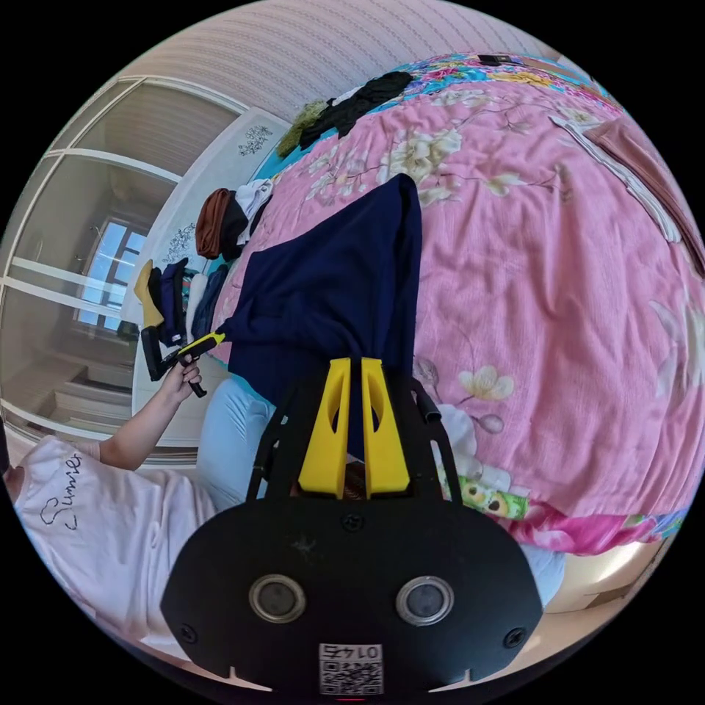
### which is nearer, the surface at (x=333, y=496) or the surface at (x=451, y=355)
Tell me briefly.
It looks like the surface at (x=333, y=496) is nearer.

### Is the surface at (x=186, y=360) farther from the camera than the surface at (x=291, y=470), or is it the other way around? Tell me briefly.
The surface at (x=186, y=360) is further away.

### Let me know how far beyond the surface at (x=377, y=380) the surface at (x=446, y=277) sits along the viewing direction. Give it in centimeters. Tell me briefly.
5.6 centimetres farther.

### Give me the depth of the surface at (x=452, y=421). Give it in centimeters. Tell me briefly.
The depth is 13.6 centimetres.

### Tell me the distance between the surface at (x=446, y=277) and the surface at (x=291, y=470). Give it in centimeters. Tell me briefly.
approx 17.3 centimetres

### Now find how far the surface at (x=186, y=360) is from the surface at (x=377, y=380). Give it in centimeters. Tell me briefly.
That's roughly 39.9 centimetres.

